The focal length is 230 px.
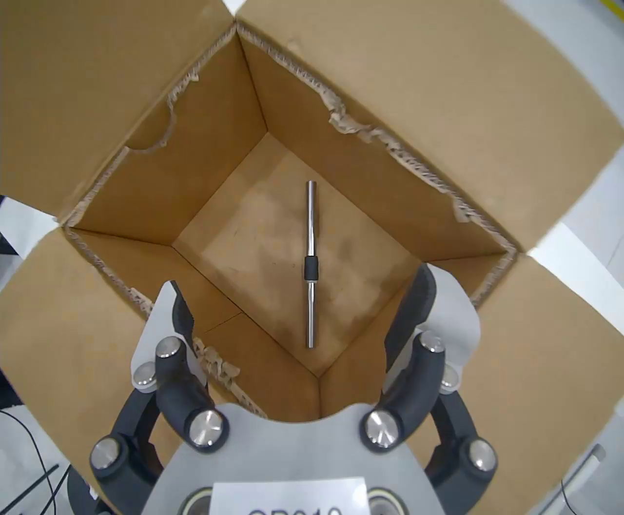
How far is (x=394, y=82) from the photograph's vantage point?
6.71 inches

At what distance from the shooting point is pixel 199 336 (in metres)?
0.21

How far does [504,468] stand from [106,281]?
328 millimetres

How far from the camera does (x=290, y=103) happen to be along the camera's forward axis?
223mm

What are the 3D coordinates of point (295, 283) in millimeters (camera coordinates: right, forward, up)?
(-20, 332, -36)

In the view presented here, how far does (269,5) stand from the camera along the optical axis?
178 millimetres

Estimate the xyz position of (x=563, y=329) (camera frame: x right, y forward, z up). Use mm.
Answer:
(181, 156, -49)

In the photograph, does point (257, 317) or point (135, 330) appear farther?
point (257, 317)

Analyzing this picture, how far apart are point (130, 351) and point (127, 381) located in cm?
2.3

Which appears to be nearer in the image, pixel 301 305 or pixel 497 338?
pixel 497 338

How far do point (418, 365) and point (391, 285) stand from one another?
26.9 centimetres

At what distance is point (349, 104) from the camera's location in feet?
0.59

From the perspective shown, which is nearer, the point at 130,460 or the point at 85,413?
the point at 130,460

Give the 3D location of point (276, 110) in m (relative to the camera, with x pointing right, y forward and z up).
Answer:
(-0.038, 0.260, 0.168)

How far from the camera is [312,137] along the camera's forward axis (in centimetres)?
25.4

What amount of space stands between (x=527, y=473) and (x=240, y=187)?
40.6 cm

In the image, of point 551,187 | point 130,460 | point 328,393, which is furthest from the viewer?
point 328,393

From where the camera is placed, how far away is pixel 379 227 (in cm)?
33.3

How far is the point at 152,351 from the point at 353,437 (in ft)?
0.24

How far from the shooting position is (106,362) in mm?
178

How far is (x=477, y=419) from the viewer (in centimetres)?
16.0

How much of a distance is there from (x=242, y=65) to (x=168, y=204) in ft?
0.56

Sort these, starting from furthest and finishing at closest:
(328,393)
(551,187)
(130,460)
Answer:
1. (328,393)
2. (551,187)
3. (130,460)
